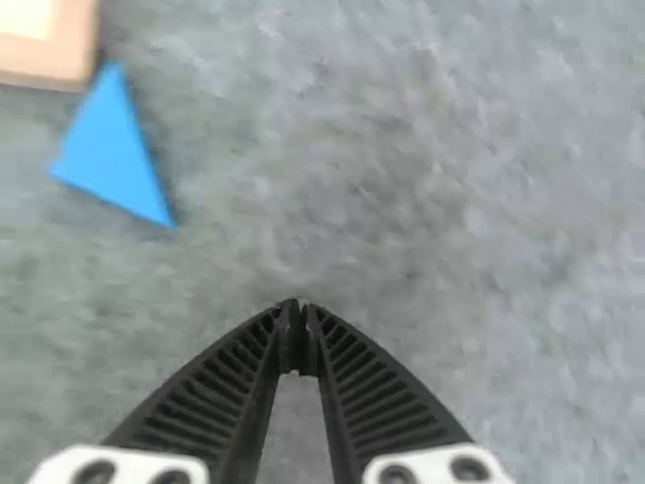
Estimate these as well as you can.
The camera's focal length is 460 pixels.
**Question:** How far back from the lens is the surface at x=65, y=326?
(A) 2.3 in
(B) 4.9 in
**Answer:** (B) 4.9 in

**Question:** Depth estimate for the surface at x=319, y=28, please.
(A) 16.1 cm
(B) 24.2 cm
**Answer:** (A) 16.1 cm

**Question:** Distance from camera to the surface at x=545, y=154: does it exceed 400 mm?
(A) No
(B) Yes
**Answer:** (A) No

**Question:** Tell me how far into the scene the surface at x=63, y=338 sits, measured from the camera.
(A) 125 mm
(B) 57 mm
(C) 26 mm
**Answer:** (A) 125 mm

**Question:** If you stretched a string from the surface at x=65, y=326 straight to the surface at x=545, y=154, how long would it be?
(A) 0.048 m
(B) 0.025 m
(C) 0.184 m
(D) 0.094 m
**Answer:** (C) 0.184 m

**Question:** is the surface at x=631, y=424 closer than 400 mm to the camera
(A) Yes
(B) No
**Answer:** (A) Yes

